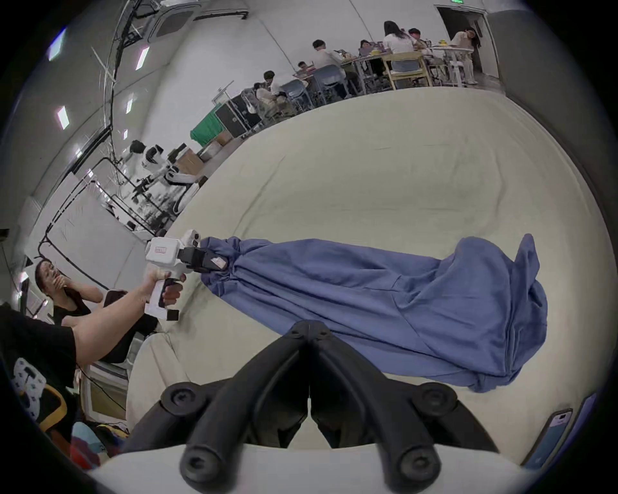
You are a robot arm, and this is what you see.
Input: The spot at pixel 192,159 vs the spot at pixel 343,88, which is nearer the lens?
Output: spot at pixel 343,88
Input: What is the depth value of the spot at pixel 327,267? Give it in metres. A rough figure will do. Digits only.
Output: 0.3
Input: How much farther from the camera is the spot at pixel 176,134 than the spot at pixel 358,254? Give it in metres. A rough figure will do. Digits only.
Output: 6.4
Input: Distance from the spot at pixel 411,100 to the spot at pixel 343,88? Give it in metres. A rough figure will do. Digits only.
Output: 2.9
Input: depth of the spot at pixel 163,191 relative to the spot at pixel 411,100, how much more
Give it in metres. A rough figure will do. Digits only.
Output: 2.2
